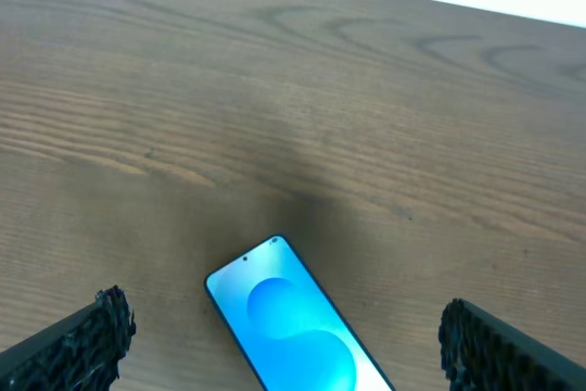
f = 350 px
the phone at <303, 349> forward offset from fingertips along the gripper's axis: 10.8 cm
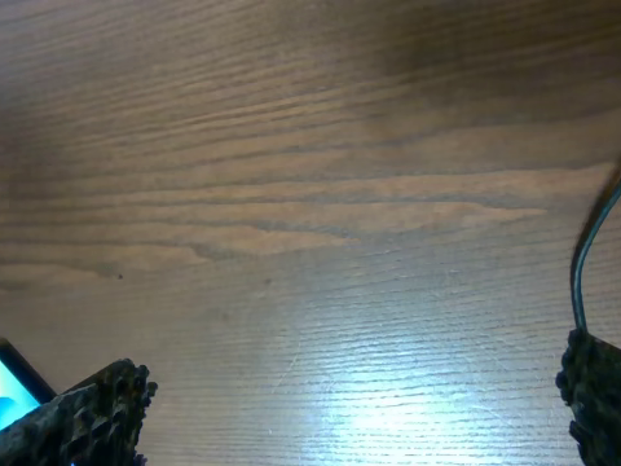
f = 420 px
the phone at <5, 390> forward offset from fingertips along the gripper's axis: 15.4 cm
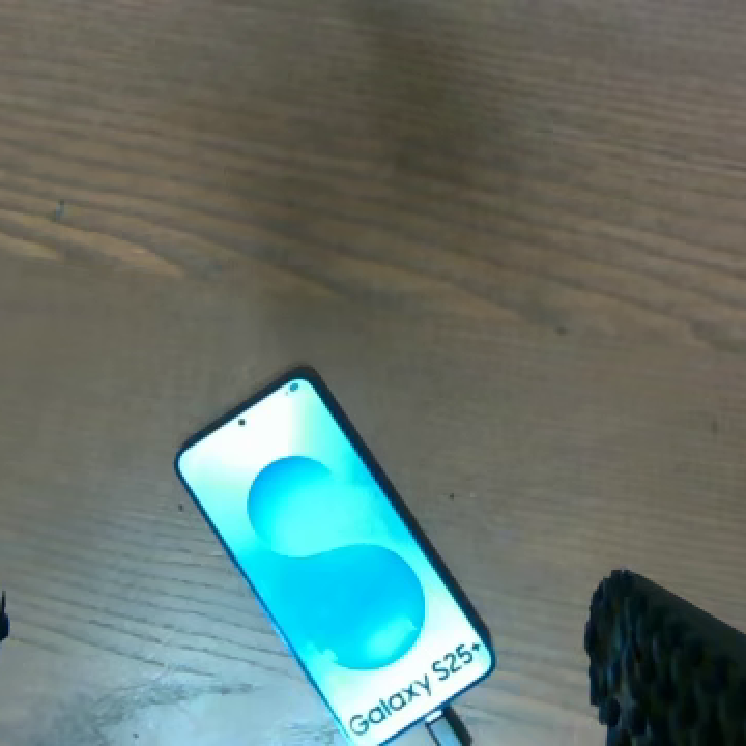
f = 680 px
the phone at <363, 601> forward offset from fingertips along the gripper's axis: 15.1 cm
